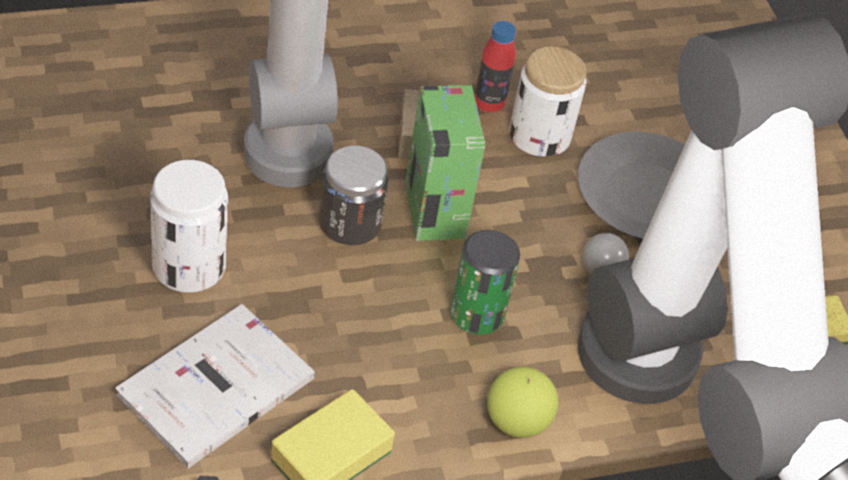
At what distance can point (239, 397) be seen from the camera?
1727 mm

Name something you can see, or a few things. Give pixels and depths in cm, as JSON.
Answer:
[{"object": "jar", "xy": [547, 101], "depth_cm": 195.8}, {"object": "ball", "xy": [604, 251], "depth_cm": 187.6}]

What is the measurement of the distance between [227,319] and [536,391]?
0.37m

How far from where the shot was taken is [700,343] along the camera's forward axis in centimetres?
182.5

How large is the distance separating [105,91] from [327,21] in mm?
331

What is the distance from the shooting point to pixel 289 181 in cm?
194.1

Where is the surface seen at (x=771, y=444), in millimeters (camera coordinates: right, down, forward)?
(306, 180, 1368)

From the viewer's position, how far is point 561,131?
2004 millimetres

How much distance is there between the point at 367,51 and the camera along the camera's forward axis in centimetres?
213.1

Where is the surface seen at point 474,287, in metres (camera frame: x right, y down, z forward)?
(0.058, 0.054, 1.772)

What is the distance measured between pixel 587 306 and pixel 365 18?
0.56 meters

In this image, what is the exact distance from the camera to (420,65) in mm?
2126

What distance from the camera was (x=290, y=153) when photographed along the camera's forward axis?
6.356 ft

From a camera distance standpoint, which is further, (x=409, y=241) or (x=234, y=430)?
(x=409, y=241)

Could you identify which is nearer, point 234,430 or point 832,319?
point 234,430

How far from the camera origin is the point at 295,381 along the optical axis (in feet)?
5.74

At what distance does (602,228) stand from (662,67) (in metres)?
0.33

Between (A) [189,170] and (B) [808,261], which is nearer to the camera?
(B) [808,261]
